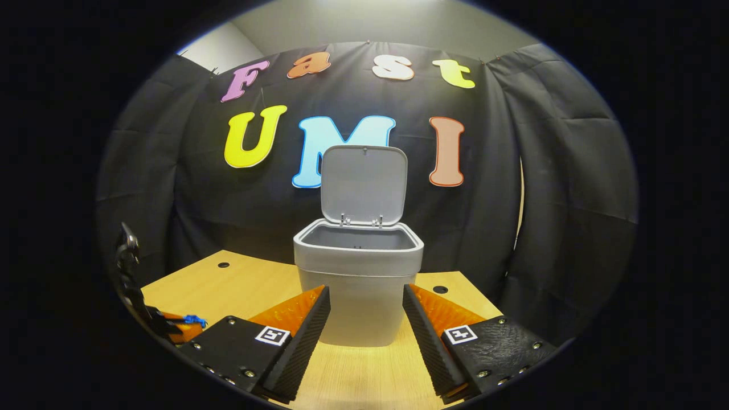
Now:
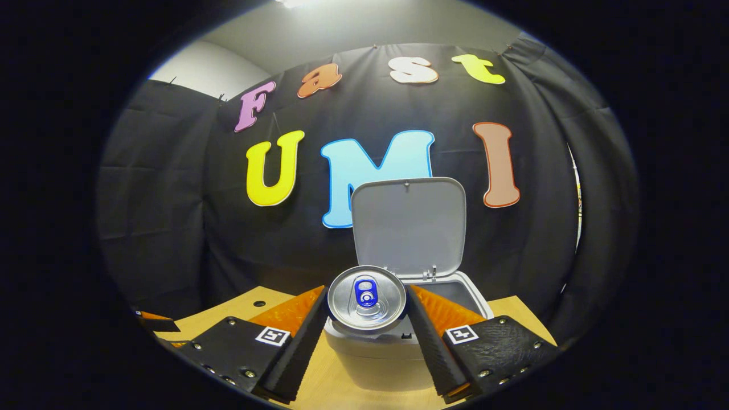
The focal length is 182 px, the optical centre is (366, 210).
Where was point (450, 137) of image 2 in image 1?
[409, 125]
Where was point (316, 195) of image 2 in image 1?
[289, 160]
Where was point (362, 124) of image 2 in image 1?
[338, 106]
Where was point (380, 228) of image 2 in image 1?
[341, 181]
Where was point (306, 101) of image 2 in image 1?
[293, 81]
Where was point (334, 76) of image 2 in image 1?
[324, 63]
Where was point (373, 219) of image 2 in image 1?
[336, 174]
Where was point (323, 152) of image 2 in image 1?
[301, 125]
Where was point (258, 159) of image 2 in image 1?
[240, 126]
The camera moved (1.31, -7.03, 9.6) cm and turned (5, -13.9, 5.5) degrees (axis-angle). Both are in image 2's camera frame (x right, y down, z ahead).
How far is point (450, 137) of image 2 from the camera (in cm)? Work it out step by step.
In image 1: (409, 125)
Lens distortion: too large to triangulate
Depth ≈ 44.4 cm
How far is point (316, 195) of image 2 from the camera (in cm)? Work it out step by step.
In image 1: (289, 160)
Lens distortion: too large to triangulate
Depth ≈ 54.4 cm
